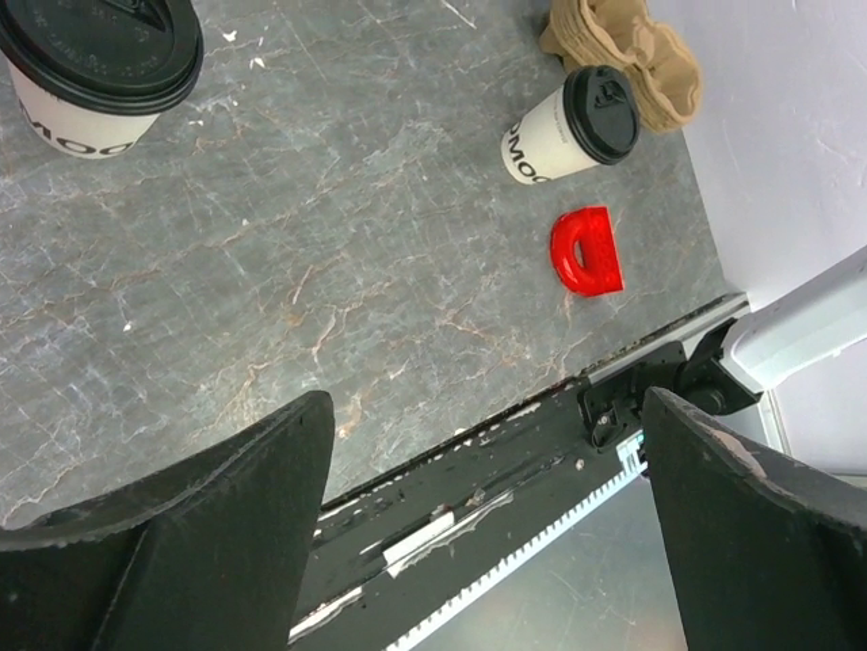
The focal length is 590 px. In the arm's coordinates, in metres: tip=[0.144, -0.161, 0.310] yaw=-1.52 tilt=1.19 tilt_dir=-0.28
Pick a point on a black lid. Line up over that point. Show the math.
Black lid: at (110, 53)
Where the gripper would land: (198, 426)
Error right in the image ≈ -0.079 m
Error up in the image ≈ 0.170 m
Image right, in the arm's axes = (cos(yaw), sin(yaw)) = (cos(-1.52), sin(-1.52)) = (0.051, -0.999)
Image up, in the arm's axes = (-sin(yaw), cos(yaw)) = (0.999, 0.051)
Move = error right * image right + error up * image up = -0.079 * (0.051, -0.999) + 0.170 * (0.999, 0.051) = (0.166, 0.088) m
New position = tip + move = (0.144, -0.161) + (0.166, 0.088) = (0.310, -0.073) m
Distance to move = sqrt(0.166^2 + 0.088^2) = 0.188 m
Lined up to begin with (within 0.02 m)? 0.188 >= 0.02, so no
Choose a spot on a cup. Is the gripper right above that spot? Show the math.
Cup: at (577, 134)
Where the gripper would land: (198, 426)
Error right in the image ≈ 0.257 m
Error up in the image ≈ 0.248 m
Image right, in the arm's axes = (cos(yaw), sin(yaw)) = (cos(-1.52), sin(-1.52)) = (0.051, -0.999)
Image up, in the arm's axes = (-sin(yaw), cos(yaw)) = (0.999, 0.051)
Move = error right * image right + error up * image up = 0.257 * (0.051, -0.999) + 0.248 * (0.999, 0.051) = (0.261, -0.244) m
New position = tip + move = (0.144, -0.161) + (0.261, -0.244) = (0.405, -0.405) m
Distance to move = sqrt(0.261^2 + (-0.244)^2) = 0.357 m
Lined up (within 0.02 m)? 0.357 >= 0.02, so no
